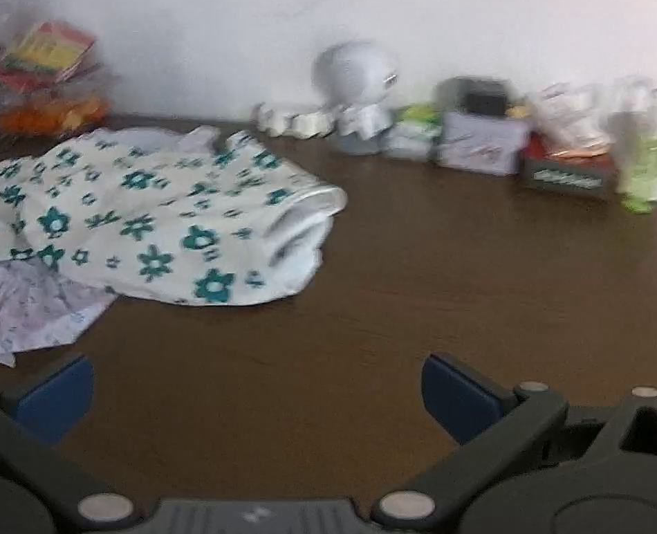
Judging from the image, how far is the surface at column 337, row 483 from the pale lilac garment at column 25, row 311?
Approximately 26.9 cm.
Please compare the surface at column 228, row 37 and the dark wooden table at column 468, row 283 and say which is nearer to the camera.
The dark wooden table at column 468, row 283.
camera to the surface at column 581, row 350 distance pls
Approximately 34.2 cm.
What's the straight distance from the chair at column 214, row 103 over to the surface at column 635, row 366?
Can't see any chair.
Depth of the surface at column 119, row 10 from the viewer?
Approximately 71.3 cm.
